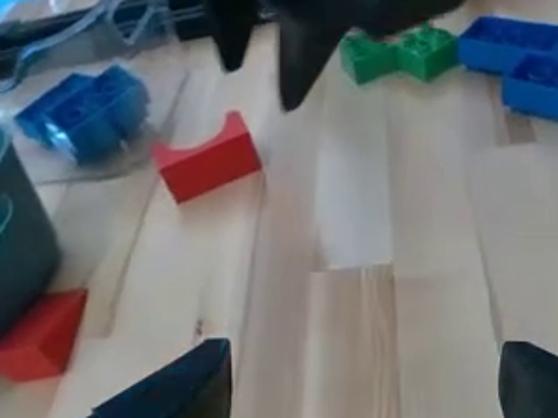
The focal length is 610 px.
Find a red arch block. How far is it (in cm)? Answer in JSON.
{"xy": [209, 159], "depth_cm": 37.9}
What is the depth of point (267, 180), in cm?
38.5
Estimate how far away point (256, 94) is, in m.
0.461
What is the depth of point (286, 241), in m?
0.343
